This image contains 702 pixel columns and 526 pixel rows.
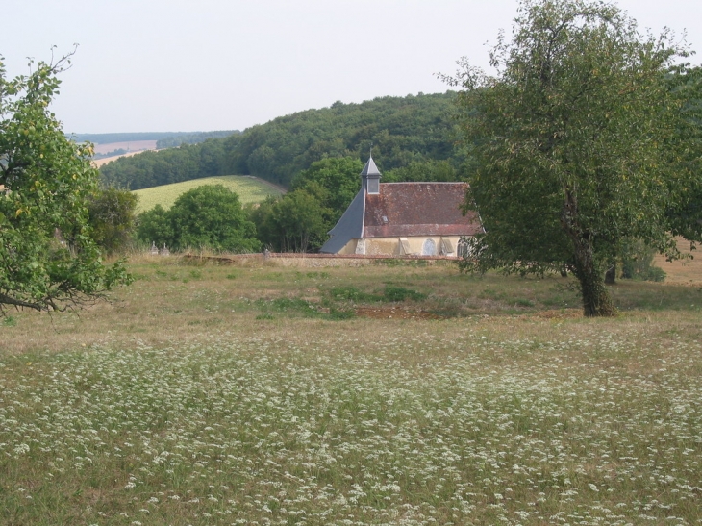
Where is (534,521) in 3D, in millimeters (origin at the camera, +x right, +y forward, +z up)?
(1717, 6809, -2424)

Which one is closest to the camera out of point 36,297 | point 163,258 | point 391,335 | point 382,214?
point 36,297

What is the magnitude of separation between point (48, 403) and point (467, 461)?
596 centimetres

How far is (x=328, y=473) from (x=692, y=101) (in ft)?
78.0

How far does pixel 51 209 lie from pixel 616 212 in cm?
1422

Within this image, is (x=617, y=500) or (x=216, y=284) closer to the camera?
(x=617, y=500)

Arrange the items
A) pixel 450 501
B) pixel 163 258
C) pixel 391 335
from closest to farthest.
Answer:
pixel 450 501
pixel 391 335
pixel 163 258

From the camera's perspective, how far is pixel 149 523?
671cm

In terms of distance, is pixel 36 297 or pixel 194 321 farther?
pixel 194 321

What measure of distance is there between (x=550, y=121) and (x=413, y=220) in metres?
47.0

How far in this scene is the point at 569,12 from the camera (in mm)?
19422

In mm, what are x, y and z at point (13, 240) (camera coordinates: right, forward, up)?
(-4515, 9734, 296)

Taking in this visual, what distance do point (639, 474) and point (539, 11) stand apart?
14.8 meters

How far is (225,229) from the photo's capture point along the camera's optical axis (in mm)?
73812

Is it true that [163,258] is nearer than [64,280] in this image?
No

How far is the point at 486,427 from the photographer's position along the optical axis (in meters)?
9.59

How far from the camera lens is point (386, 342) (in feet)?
51.9

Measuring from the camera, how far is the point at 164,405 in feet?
34.1

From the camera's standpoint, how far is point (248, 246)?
7431 cm

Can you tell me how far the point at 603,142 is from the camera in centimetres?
1909

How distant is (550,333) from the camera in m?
16.7

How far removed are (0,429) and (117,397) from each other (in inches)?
75.3

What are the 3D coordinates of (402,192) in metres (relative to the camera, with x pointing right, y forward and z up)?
(4.80, 67.81, 6.55)
